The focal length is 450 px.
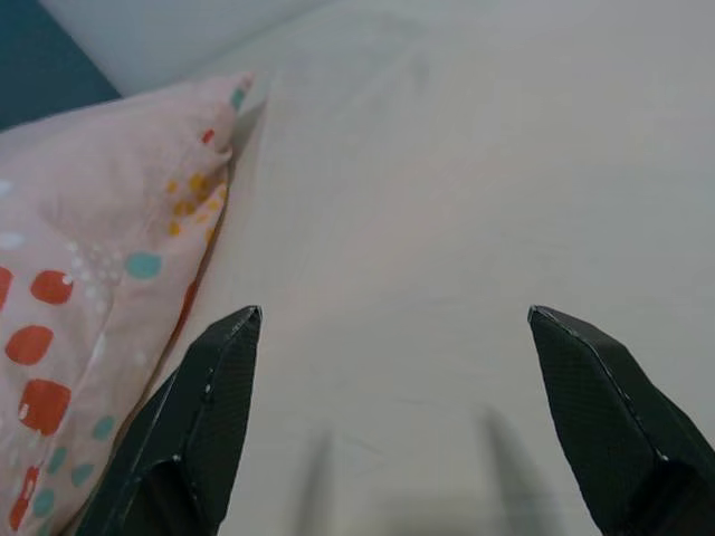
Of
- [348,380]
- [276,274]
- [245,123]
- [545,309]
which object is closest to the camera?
[545,309]

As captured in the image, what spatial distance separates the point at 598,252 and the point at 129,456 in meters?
0.20

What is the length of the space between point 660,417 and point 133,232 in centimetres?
35.0

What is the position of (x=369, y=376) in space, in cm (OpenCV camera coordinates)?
(0.5, 5.5, 21.6)

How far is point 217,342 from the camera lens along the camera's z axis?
87mm

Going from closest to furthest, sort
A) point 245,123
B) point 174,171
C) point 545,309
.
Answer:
point 545,309 → point 174,171 → point 245,123

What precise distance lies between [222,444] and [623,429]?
68 millimetres

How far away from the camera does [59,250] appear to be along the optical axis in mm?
282

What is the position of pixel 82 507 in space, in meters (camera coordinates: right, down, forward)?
(-0.155, 0.138, 0.251)

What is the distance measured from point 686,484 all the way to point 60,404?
0.913 ft

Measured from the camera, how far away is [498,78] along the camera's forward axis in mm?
352

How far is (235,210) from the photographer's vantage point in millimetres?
394

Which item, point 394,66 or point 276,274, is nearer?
point 276,274

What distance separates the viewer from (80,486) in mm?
246

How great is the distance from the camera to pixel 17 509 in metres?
0.22

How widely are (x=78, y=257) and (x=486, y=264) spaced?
25.3 centimetres

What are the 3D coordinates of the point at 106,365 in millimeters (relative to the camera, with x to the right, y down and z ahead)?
(-152, 63, 270)

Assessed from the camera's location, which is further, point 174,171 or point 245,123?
point 245,123

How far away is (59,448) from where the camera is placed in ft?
0.78

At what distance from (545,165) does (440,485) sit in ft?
0.60

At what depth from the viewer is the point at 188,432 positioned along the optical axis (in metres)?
0.07

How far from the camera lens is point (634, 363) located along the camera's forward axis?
3.21 inches

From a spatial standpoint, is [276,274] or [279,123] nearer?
[276,274]
